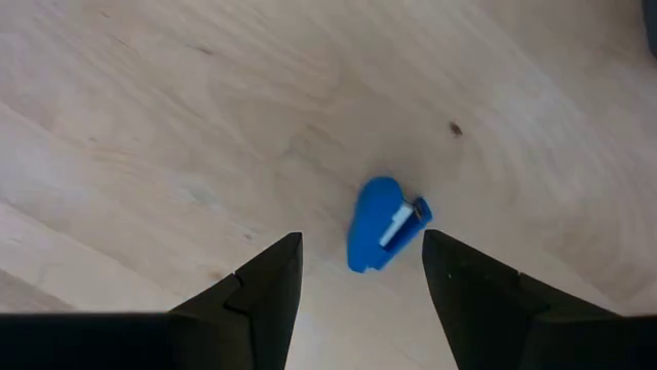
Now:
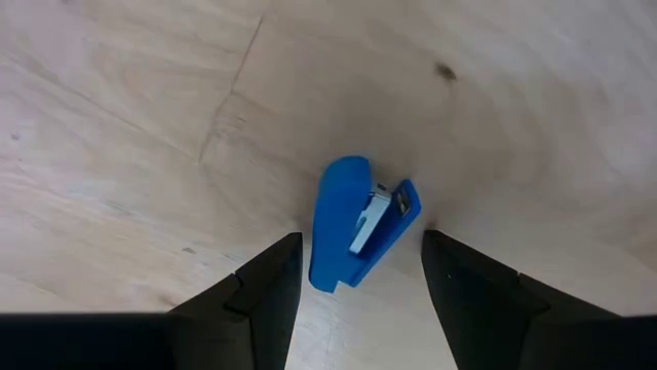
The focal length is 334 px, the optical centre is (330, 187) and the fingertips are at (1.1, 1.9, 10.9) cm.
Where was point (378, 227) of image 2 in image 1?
[402, 228]
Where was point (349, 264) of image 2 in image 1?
[377, 253]
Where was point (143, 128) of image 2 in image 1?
[236, 141]
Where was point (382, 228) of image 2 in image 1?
[404, 229]
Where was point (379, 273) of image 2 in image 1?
[393, 265]
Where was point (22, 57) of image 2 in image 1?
[161, 83]
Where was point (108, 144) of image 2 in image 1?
[206, 149]
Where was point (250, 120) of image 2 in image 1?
[316, 145]
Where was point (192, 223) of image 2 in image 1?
[255, 215]
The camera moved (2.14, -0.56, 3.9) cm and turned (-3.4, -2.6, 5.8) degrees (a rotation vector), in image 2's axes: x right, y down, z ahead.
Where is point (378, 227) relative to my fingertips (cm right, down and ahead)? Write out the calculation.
Same point in image 1: (402, 228)
Lens distortion: small
Corrected for the turn = (402, 228) rotated by (3.4, 2.6, -5.8) degrees = (420, 200)
Disparity in x = 420 - 378 = 42 px
Pixels from centre = 420 - 330 = 90 px
Depth = (focal length * move right - pixels from centre * move ahead) / disparity = (334 * 2.14 - 90 * 3.9) / 42 = (714.76 - 351) / 42 = 363.76 / 42 = 8.7 cm
Right of the camera = (x - centre x) * depth / focal length = (378 - 330) * 8.7 / 334 = 1.3 cm
Down from the camera = (y - centre y) * depth / focal length = (227 - 187) * 8.7 / 334 = 1.0 cm
From the fingertips = (right, down, depth) - fingertips = (1.3, 1.0, 8.7) - (1.1, 1.9, 10.9) = (0.2, -0.9, -2.2) cm
Between the fingers? maybe
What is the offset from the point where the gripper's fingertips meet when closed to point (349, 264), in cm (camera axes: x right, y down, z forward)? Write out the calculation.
Same point in image 1: (377, 253)
Lens distortion: small
Corrected for the turn = (377, 253) rotated by (3.4, 2.6, -5.8) degrees = (397, 227)
Disparity in x = 397 - 349 = 48 px
Pixels from centre = 397 - 330 = 67 px
Depth = (focal length * move right - pixels from centre * move ahead) / disparity = (334 * 2.14 - 67 * 3.9) / 48 = (714.76 - 261.3) / 48 = 453.46 / 48 = 9.4 cm
Right of the camera = (x - centre x) * depth / focal length = (349 - 330) * 9.4 / 334 = 0.5 cm
Down from the camera = (y - centre y) * depth / focal length = (264 - 187) * 9.4 / 334 = 2.2 cm
From the fingertips = (right, down, depth) - fingertips = (0.5, 2.2, 9.4) - (1.1, 1.9, 10.9) = (-0.6, 0.3, -1.5) cm
Between the fingers? yes
